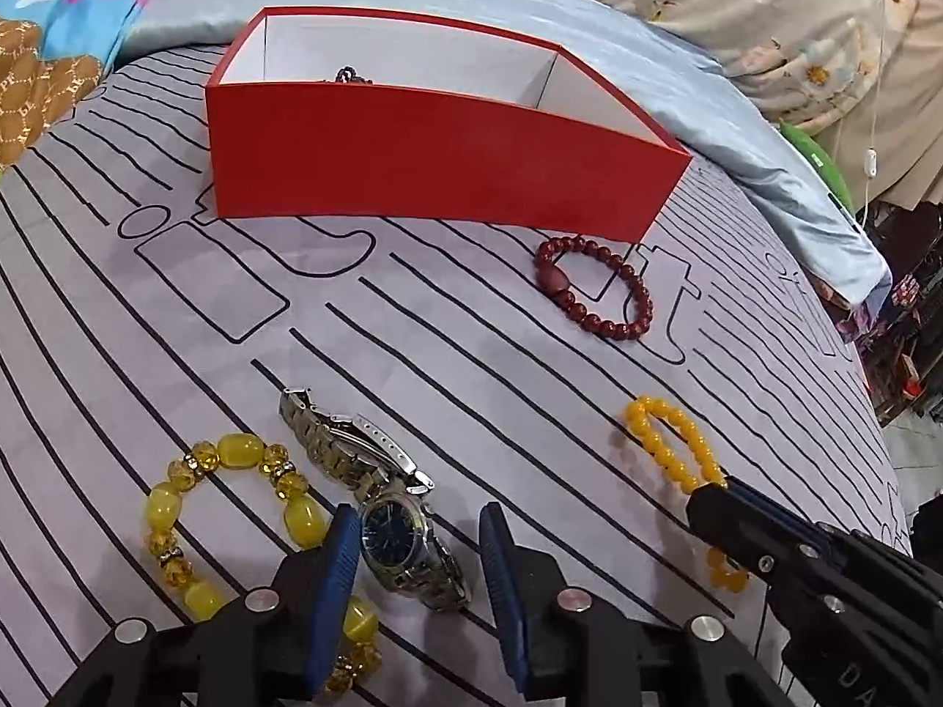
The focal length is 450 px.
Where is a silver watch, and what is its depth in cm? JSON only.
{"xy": [402, 551], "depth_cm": 11.3}
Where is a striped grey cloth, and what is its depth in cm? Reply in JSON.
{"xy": [97, 326], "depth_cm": 13.8}
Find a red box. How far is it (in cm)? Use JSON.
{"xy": [472, 121], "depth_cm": 15.4}
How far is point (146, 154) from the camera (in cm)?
19.4
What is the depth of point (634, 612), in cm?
12.6
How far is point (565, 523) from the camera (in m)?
0.14
